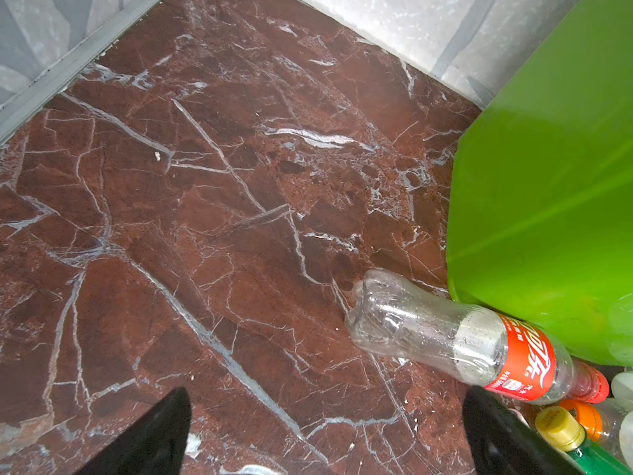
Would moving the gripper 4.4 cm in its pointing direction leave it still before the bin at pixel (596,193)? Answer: Yes
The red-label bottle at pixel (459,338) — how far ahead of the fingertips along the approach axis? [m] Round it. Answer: Roughly 0.10 m
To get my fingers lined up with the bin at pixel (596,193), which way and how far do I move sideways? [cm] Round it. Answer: Right: 16 cm
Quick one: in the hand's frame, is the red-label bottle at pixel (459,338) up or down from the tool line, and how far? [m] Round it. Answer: Down: 0.07 m
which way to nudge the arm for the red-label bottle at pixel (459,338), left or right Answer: Right
